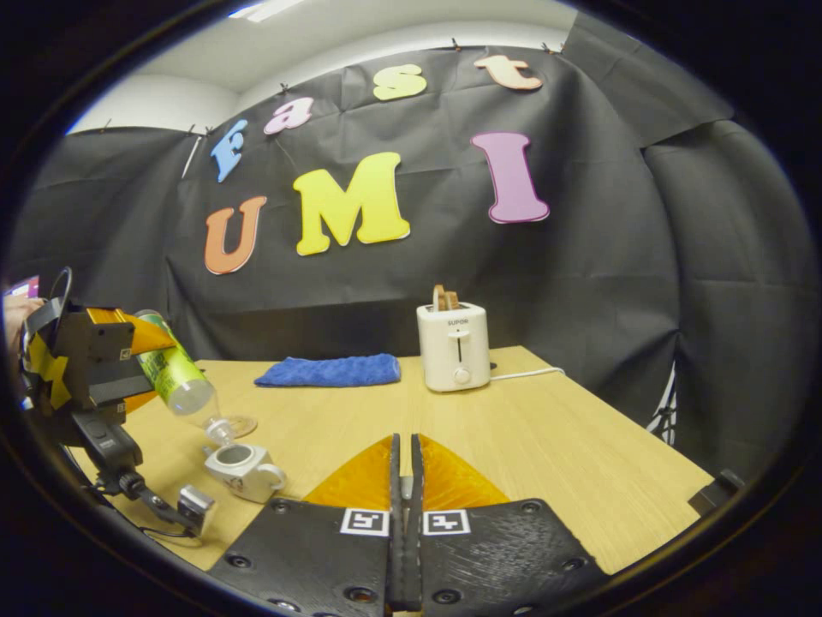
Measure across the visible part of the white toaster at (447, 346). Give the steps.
Real size: about 12.5 cm
Edges: (420, 349), (488, 343)
Size in the image = sqrt((488 - 420)^2 + (349 - 343)^2) = 68 px
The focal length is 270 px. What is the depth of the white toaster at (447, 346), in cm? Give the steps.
Distance from the camera = focal length * real size / size in the image = 270 * 12.5 / 68 = 49.6 cm
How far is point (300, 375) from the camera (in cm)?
59.1
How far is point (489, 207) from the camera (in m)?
0.615
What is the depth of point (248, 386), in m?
0.564
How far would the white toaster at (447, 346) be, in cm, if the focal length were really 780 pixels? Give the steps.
Distance from the camera = focal length * real size / size in the image = 780 * 12.5 / 68 = 143.4 cm
